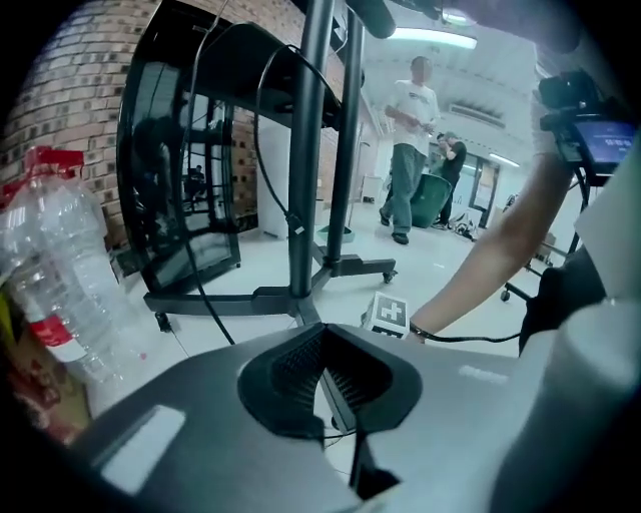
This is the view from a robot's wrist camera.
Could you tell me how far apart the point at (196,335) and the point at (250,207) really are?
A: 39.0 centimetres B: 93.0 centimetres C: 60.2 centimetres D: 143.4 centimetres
B
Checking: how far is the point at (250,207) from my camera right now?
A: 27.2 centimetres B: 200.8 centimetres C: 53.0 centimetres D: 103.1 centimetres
D
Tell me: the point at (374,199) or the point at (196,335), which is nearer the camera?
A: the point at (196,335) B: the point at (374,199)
A
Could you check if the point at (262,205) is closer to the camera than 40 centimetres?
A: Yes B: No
B
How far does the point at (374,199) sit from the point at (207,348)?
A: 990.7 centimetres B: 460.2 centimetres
B
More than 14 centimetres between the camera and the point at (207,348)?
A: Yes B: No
A
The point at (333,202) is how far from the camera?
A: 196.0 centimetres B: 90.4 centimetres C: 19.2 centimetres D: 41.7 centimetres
D
